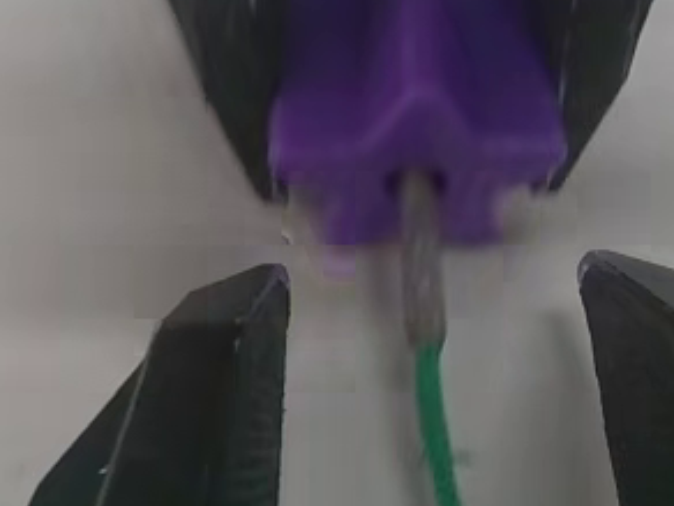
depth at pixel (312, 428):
10.0 cm
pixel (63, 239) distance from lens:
11.2 cm
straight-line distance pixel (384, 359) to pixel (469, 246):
1.8 cm
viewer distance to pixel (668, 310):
7.5 cm
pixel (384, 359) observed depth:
10.4 cm
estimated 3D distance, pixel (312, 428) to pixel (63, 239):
3.9 cm
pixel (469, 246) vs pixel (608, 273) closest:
Pixel (608, 273)
